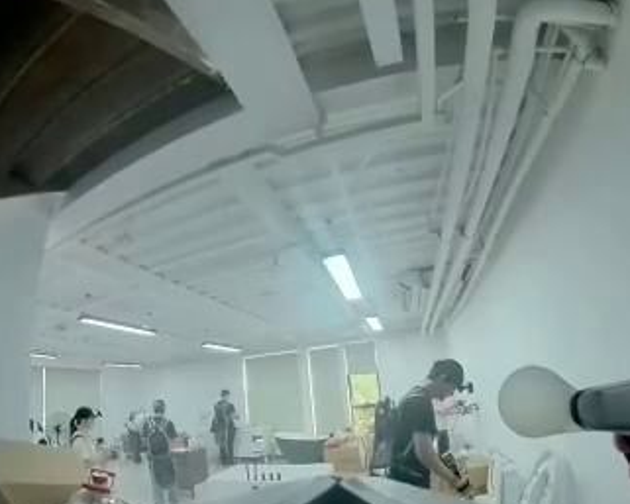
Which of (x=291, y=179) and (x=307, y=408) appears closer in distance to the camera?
(x=291, y=179)

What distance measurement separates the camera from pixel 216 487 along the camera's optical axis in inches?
105.70

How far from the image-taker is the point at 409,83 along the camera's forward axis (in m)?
1.16

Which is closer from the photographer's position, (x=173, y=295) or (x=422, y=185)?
(x=422, y=185)

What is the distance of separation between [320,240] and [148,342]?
3.61 meters

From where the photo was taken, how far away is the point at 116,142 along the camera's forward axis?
139.7 cm

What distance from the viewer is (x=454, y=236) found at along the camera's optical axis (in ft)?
6.98

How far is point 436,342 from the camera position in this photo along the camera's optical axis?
4549 mm

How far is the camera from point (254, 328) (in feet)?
15.55

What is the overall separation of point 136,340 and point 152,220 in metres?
3.10

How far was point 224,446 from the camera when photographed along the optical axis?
4.23 m

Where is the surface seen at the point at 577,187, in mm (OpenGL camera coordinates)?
(1179, 367, -1113)

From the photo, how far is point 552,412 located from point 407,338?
4983mm

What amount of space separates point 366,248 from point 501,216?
131.0 centimetres

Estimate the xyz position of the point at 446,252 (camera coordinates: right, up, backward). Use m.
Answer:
(1.000, 0.029, -2.180)

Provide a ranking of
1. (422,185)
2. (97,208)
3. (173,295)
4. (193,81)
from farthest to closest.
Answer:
(173,295) → (422,185) → (97,208) → (193,81)

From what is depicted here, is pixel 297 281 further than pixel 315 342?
No

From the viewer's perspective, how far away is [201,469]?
3.60 metres

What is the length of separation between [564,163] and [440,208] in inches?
40.31

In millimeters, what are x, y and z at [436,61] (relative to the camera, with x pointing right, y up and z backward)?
(451, 762, -1069)

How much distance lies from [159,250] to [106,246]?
46.1 cm

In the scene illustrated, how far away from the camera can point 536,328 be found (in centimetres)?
157.8

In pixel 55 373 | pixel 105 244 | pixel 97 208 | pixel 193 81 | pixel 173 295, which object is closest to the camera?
pixel 193 81
